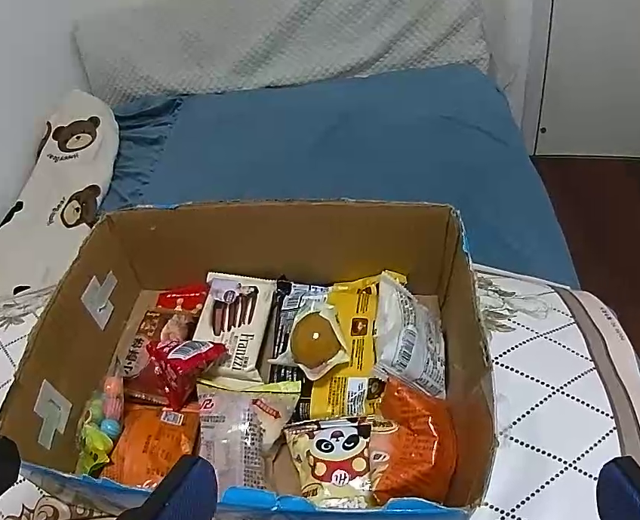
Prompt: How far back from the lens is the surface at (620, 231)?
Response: It's roughly 137cm from the lens.

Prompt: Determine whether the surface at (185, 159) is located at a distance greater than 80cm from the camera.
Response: Yes.

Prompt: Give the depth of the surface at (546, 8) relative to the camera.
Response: I'd estimate 129cm.

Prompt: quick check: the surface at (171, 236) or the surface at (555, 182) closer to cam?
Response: It looks like the surface at (171, 236) is nearer.

